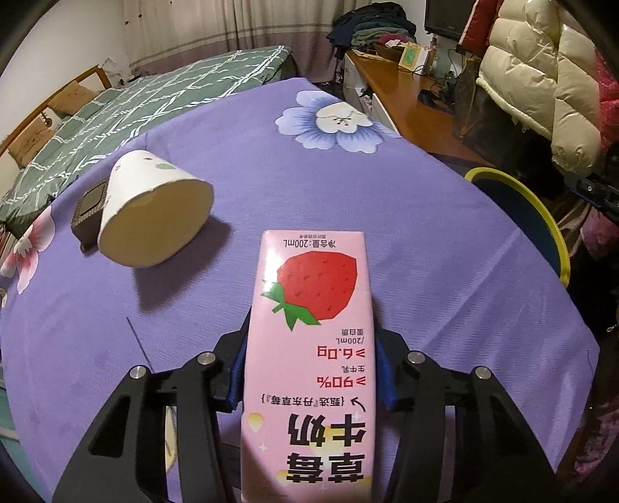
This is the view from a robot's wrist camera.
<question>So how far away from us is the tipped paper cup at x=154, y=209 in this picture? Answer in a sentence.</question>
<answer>The tipped paper cup at x=154, y=209 has a depth from the camera of 0.118 meters.</answer>
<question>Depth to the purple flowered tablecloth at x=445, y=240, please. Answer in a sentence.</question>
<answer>The distance between the lens and the purple flowered tablecloth at x=445, y=240 is 0.153 meters.</answer>
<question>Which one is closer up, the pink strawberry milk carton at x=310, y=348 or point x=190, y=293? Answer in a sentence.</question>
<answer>Measured from the camera, the closer of the pink strawberry milk carton at x=310, y=348 and point x=190, y=293 is the pink strawberry milk carton at x=310, y=348.</answer>
